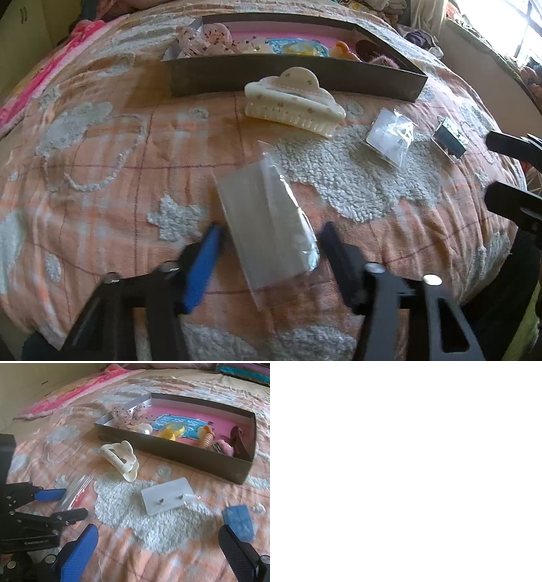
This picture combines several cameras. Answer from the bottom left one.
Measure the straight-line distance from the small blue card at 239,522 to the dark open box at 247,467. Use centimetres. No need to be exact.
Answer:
8
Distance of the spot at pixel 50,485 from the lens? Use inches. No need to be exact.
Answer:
10
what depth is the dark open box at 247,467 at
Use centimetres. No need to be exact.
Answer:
17
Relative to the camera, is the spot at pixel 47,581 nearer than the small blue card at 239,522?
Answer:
Yes.
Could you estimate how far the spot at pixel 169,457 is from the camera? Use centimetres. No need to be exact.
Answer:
24
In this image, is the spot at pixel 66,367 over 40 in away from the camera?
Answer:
Yes.
